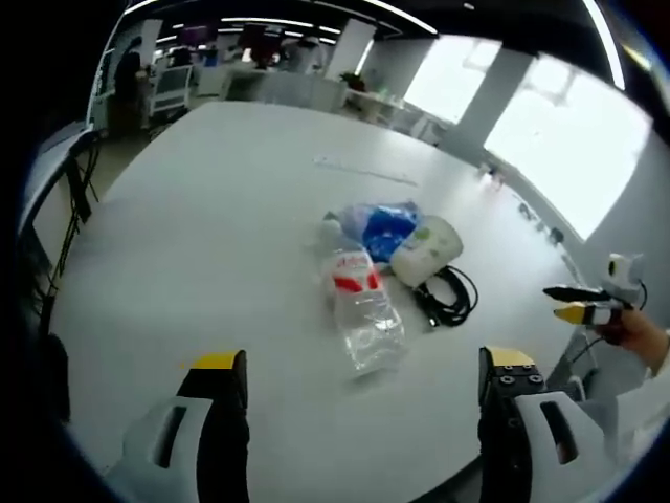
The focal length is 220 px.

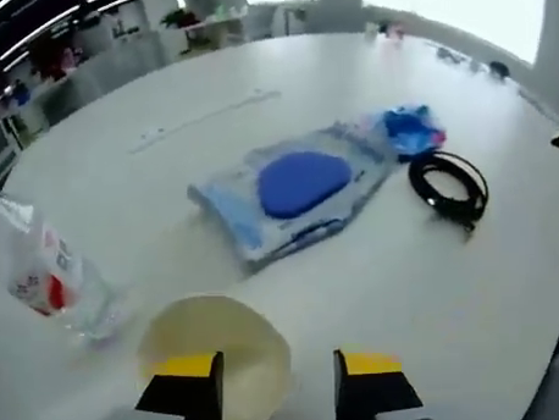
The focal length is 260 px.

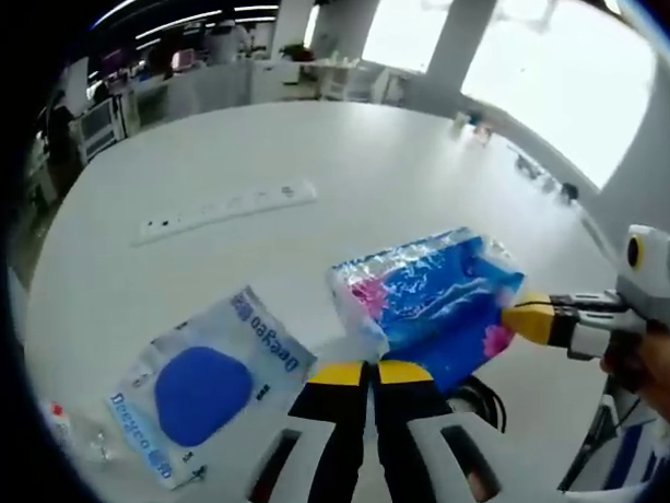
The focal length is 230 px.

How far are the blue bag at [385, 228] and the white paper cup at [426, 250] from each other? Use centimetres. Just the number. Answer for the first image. 7.8
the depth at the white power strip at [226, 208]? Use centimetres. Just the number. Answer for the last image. 30.8
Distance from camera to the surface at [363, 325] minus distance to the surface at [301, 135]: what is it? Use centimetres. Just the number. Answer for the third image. -37.7
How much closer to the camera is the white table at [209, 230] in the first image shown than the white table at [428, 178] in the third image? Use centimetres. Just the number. 20.3
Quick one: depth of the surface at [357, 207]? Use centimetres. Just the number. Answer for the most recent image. 34.3
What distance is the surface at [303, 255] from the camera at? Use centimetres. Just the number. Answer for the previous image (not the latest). 22.0
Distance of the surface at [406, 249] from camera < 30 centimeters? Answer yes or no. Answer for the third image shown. yes
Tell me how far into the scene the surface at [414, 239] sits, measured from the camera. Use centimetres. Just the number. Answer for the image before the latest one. 22.3
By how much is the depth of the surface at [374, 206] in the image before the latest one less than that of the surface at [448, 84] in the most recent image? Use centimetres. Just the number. 156.6
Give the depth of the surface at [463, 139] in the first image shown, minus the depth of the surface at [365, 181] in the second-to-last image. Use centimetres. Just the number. 224.4
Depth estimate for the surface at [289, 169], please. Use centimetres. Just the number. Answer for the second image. 28.0
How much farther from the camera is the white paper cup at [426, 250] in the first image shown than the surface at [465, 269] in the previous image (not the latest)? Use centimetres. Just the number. 6.2
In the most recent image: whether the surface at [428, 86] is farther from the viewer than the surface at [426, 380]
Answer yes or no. yes
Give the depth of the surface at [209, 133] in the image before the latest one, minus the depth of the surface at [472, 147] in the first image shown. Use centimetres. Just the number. -202.7
